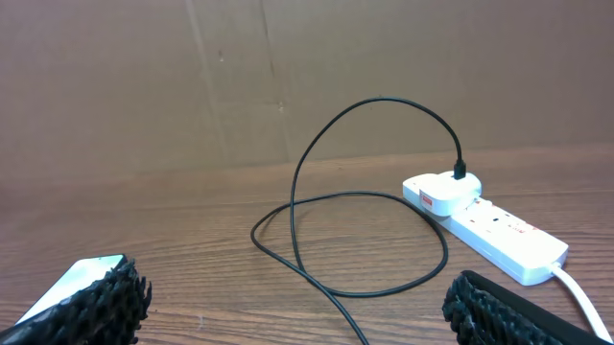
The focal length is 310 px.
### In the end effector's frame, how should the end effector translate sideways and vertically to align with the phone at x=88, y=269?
Left by 29.0 centimeters, down by 22.0 centimeters.

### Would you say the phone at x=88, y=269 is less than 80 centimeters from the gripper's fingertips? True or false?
True.

